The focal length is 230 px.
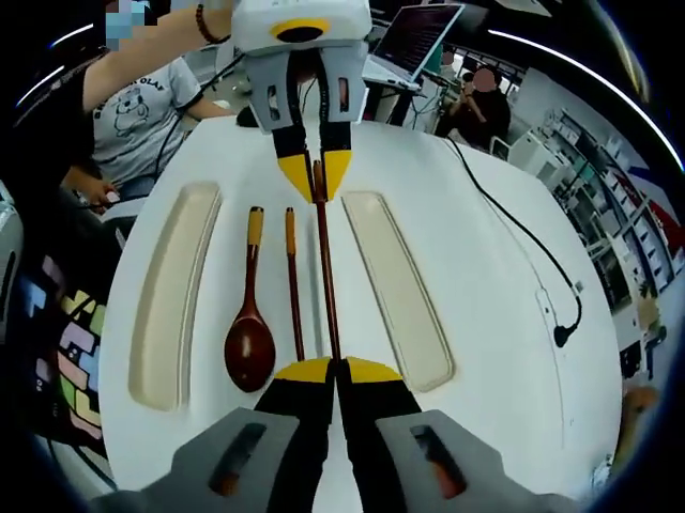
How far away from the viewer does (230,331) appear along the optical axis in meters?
0.15

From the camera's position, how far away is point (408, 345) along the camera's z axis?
184 mm

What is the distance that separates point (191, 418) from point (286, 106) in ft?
0.80

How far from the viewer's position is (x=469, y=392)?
163 millimetres

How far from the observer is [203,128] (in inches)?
13.21

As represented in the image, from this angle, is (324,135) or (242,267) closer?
(324,135)

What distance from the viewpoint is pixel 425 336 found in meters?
0.19

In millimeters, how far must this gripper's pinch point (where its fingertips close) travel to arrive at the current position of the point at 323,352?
53

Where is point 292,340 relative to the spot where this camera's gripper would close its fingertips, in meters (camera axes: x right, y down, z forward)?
(-0.049, 0.012, 0.042)

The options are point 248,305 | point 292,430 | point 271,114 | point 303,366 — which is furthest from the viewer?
point 248,305

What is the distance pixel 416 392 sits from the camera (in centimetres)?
16.0

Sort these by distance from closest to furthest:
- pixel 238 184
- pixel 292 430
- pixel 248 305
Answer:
pixel 292 430
pixel 248 305
pixel 238 184

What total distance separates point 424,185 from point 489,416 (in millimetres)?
331

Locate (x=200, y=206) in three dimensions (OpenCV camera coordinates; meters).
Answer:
(-0.162, -0.058, 0.223)

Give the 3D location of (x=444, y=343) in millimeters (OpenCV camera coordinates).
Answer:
(101, 84, 189)

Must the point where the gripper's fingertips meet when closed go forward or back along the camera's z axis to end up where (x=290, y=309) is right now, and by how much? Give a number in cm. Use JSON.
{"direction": "forward", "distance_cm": 5.7}

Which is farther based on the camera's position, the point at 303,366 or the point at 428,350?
the point at 428,350

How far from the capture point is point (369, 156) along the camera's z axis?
1.134 feet

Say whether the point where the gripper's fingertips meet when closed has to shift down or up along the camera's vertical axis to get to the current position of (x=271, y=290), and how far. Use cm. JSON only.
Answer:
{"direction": "up", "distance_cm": 2.6}

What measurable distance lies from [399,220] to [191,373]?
0.27 meters

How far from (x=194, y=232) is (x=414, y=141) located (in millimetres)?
449

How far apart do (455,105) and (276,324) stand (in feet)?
7.92

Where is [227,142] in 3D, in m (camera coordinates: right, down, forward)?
(-0.188, -0.191, 0.310)

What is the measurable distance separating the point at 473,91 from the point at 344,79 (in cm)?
229.9

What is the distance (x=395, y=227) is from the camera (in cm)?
26.1

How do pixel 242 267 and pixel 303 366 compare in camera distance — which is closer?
pixel 303 366

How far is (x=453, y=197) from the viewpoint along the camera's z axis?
331 millimetres
